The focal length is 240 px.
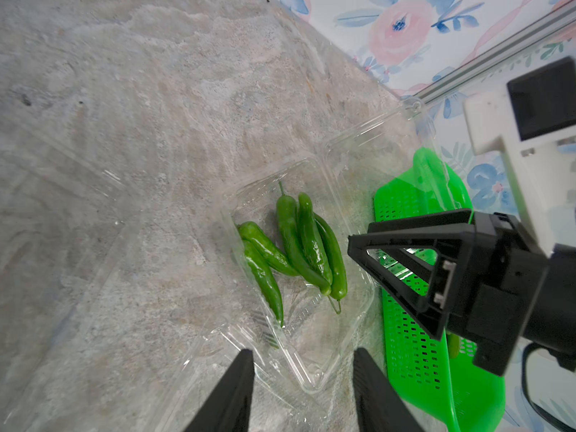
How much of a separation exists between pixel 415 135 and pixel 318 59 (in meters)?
0.375

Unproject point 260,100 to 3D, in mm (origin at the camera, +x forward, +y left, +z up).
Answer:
(296, 32, 130)

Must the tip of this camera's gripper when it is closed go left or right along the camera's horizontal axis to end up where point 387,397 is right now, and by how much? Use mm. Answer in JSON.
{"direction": "right", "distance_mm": 21}

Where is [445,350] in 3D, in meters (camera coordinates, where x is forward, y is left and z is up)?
(0.260, -0.179, -0.143)

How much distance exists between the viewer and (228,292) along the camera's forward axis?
221mm

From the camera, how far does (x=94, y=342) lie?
0.526 ft

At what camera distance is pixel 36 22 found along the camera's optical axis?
0.178m

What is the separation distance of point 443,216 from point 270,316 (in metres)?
0.178

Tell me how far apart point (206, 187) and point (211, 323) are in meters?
0.112

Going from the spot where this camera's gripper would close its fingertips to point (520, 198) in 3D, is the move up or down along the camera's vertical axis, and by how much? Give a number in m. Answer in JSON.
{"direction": "up", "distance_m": 0.062}

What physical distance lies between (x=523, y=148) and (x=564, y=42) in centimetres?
64.1

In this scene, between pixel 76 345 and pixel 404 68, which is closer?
pixel 76 345

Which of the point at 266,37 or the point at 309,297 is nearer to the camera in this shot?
the point at 309,297

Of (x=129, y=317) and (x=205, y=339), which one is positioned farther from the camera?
(x=205, y=339)

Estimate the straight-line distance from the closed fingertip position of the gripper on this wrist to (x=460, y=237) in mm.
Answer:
110

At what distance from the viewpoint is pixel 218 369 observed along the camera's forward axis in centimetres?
20.2

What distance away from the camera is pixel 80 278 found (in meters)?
0.163

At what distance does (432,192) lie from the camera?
0.313 m

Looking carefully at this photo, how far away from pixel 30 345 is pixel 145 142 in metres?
0.141

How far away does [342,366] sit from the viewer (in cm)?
28.9

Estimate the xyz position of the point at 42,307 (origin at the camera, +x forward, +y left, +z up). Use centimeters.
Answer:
(15.0, 14.2, -5.0)

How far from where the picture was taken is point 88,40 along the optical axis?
7.67 inches

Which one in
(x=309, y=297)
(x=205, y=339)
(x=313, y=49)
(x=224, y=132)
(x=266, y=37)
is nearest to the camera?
(x=205, y=339)

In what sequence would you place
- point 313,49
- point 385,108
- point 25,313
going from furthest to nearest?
1. point 385,108
2. point 313,49
3. point 25,313

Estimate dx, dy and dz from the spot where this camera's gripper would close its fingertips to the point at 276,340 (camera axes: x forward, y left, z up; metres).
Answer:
(0.146, 0.018, -0.064)

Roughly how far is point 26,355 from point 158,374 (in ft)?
0.233

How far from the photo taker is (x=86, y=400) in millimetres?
152
